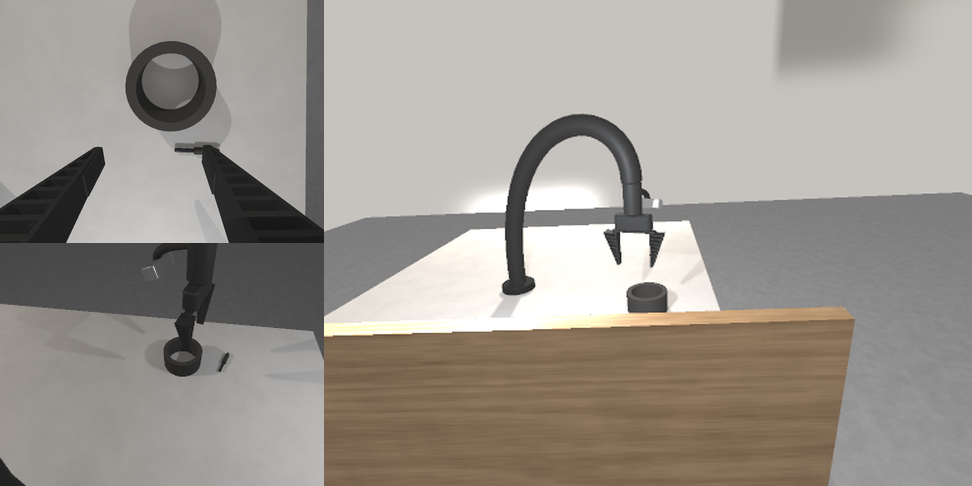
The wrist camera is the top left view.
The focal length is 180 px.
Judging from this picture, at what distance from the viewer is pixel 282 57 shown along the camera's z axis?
0.220 metres

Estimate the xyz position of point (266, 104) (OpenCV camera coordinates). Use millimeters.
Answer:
(145, -23, 244)

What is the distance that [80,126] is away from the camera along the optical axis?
0.873ft

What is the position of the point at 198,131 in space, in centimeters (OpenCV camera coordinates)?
(5.4, 1.5, 26.3)

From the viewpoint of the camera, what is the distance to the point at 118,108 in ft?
0.831

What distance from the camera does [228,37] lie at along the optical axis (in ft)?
0.698

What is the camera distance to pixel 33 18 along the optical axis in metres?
0.212

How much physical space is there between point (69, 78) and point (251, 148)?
28.3cm

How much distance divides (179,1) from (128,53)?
0.276 ft

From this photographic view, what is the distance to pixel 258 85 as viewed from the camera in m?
0.234

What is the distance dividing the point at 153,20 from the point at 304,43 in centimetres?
18.7

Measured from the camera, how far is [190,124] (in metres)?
0.207

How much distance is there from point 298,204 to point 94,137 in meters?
0.368

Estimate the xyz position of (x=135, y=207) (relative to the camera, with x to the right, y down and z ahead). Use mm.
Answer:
(-48, 155, 325)

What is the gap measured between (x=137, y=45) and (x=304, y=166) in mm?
314

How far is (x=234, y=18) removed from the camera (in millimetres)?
205

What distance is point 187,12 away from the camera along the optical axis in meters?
0.204
